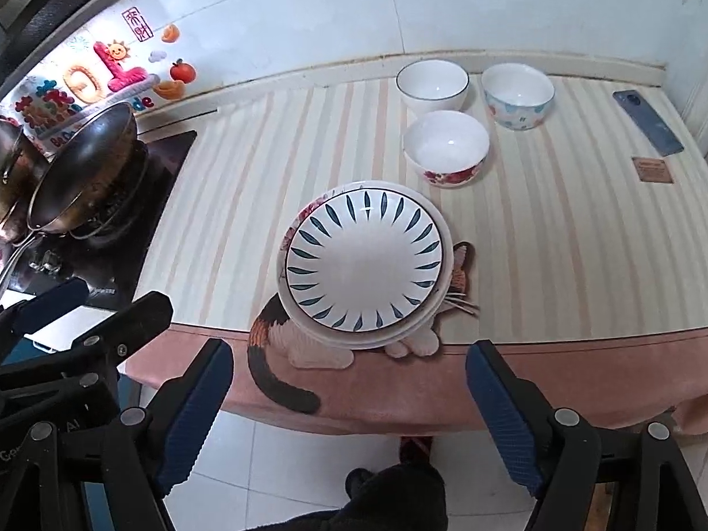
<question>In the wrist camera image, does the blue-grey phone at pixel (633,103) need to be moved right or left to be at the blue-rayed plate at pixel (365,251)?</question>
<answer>Left.</answer>
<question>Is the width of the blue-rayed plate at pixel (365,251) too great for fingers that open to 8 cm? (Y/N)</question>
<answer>Y.</answer>
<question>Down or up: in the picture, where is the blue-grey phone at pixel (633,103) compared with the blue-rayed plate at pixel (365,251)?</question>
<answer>Up.</answer>
